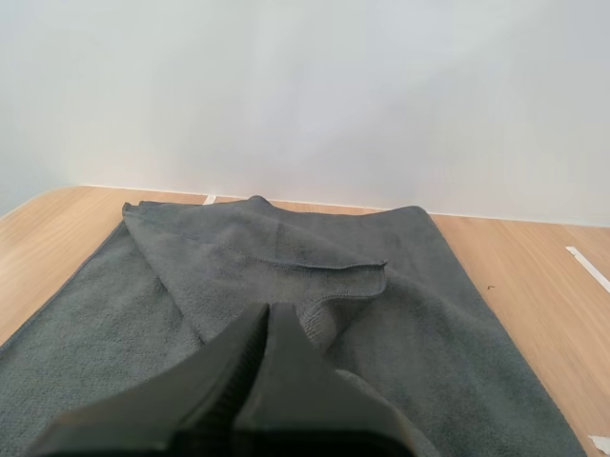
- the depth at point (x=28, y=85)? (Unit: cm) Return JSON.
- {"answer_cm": 42.7}
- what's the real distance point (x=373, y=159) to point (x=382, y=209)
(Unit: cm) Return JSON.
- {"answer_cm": 7.4}
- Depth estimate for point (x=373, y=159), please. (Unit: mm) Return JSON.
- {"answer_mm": 456}
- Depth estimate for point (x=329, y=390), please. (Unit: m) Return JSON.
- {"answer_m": 0.066}
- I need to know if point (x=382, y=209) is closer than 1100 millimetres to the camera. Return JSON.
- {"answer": true}
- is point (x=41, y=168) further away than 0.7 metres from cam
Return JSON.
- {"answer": false}
